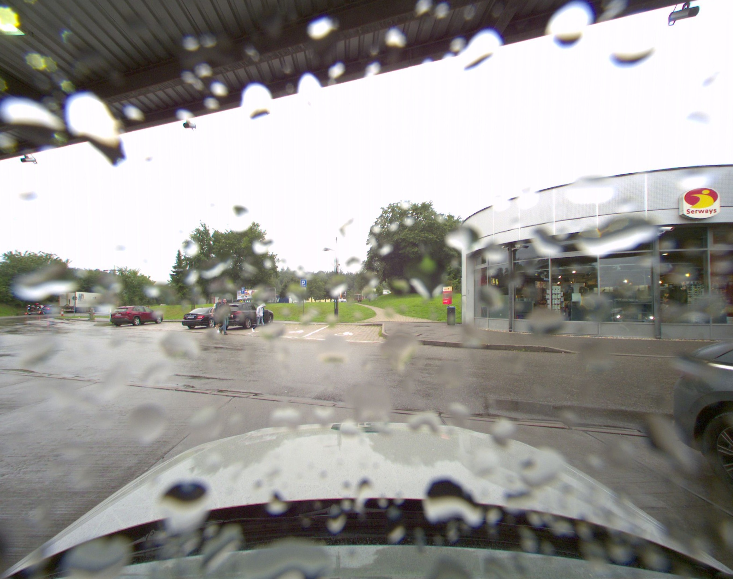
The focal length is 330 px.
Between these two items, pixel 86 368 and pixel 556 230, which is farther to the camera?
pixel 556 230

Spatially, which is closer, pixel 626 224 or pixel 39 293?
pixel 626 224

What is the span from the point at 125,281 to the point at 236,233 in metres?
34.6

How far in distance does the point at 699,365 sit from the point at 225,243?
5276 cm

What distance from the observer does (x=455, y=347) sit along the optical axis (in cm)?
1040

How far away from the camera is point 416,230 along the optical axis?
41763mm

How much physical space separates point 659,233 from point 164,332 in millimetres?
23240

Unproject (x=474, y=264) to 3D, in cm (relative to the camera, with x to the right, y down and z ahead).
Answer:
(545, -125, 1706)

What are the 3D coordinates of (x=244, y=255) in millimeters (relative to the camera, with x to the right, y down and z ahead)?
(-19120, -5253, 50957)

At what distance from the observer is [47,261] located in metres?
58.1

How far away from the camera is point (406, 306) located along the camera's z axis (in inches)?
1170

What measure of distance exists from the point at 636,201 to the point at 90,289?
328 feet

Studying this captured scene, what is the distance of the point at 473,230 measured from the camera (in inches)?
636

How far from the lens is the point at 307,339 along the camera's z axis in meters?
13.6

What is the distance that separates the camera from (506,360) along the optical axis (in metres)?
8.21

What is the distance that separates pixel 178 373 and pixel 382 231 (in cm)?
3644

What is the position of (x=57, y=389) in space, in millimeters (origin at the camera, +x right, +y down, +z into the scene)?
(-5471, 1749, 5601)

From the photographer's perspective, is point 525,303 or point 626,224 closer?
point 626,224

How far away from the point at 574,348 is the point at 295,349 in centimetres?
838

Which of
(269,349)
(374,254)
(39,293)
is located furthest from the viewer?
(39,293)

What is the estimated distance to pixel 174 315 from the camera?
3799 centimetres

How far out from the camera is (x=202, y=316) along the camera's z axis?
69.0 feet

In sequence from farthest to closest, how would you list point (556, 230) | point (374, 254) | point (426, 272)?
point (374, 254) > point (426, 272) > point (556, 230)
